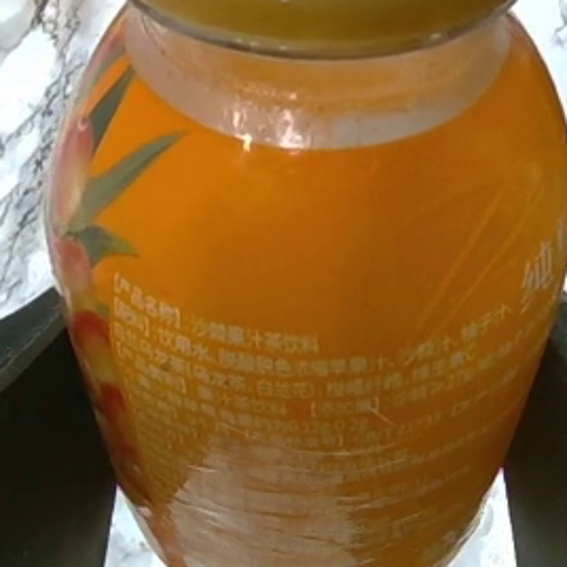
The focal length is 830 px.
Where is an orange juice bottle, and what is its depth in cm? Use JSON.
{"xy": [314, 183], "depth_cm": 7.1}
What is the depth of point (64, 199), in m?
0.082
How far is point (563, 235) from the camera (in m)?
0.090
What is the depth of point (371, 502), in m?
0.093
